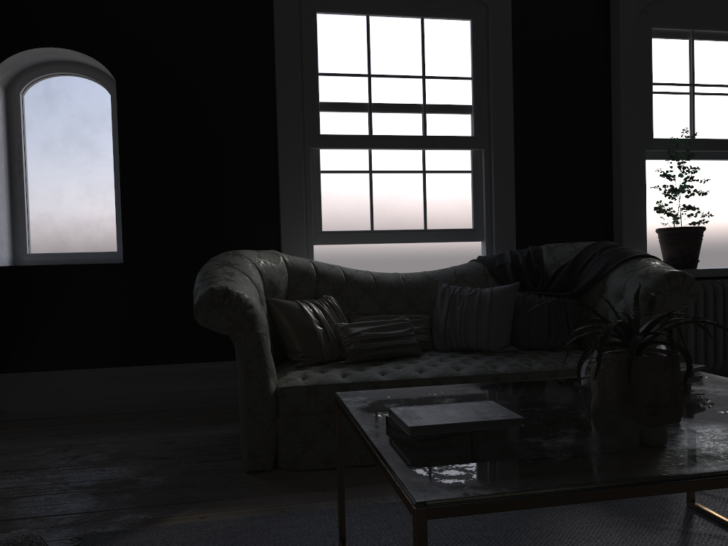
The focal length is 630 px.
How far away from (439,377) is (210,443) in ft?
4.65

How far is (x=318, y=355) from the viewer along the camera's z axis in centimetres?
363

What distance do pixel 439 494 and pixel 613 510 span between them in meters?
1.63

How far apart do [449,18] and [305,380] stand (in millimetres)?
3162

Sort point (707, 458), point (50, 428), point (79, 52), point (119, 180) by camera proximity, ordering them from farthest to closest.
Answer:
1. point (119, 180)
2. point (79, 52)
3. point (50, 428)
4. point (707, 458)

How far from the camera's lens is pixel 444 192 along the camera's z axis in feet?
16.3

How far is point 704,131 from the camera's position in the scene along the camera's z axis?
5.33 m

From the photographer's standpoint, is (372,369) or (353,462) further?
(372,369)

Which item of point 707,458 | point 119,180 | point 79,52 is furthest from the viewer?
point 119,180

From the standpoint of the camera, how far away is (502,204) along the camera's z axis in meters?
4.95

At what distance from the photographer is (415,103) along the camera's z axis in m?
4.85

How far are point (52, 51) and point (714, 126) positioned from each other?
5278 mm

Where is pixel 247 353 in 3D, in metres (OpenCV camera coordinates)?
(-0.57, 0.34, 3.11)

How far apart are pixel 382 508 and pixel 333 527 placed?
0.86ft

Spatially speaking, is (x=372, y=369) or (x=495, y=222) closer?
(x=372, y=369)

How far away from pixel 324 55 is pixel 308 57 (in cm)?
13

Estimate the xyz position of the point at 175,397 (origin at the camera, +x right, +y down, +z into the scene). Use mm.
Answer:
(-1378, 822, 4620)

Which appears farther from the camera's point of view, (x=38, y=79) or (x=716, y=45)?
(x=716, y=45)

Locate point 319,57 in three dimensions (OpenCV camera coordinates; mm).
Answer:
(-332, -1700, 4707)

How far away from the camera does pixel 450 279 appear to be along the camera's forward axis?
4369 millimetres

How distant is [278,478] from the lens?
120 inches

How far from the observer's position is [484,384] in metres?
2.34

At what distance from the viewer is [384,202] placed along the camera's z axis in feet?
16.0
